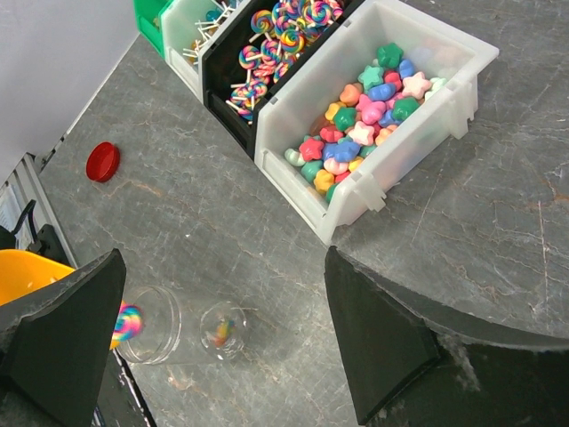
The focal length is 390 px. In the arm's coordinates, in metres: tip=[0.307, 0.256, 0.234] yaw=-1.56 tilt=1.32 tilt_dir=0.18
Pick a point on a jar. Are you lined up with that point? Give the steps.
Jar: pixel (168, 324)
Going straight down, the gripper lands at: (365, 317)
Error right in the image ≈ -0.123 m
Error up in the image ≈ -0.009 m
Image right, in the arm's axes = (cos(yaw), sin(yaw)) = (cos(-1.56), sin(-1.56)) = (0.011, -1.000)
Image up, in the arm's axes = (-sin(yaw), cos(yaw)) = (1.000, 0.011)
Move = error right · image right + error up · image up = -0.123 · (0.011, -1.000) + (-0.009) · (1.000, 0.011) = (-0.010, 0.123) m
Goal = tip + move = (0.307, 0.256) + (-0.010, 0.123) = (0.297, 0.379) m
Length of the move = √((-0.010)² + 0.123²) = 0.123 m
Lined up (within 0.02 m)? 0.123 ≥ 0.02, so no
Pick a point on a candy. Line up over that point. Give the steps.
Candy: pixel (224, 331)
Going straight down, the gripper lands at: (365, 317)
Error right in the image ≈ -0.123 m
Error up in the image ≈ -0.008 m
Image right, in the arm's axes = (cos(yaw), sin(yaw)) = (cos(-1.56), sin(-1.56)) = (0.011, -1.000)
Image up, in the arm's axes = (-sin(yaw), cos(yaw)) = (1.000, 0.011)
Move = error right · image right + error up · image up = -0.123 · (0.011, -1.000) + (-0.008) · (1.000, 0.011) = (-0.009, 0.123) m
Goal = tip + move = (0.307, 0.256) + (-0.009, 0.123) = (0.298, 0.379) m
Length of the move = √((-0.009)² + 0.123²) = 0.123 m
Already lined up (within 0.02 m)? 0.123 ≥ 0.02, so no
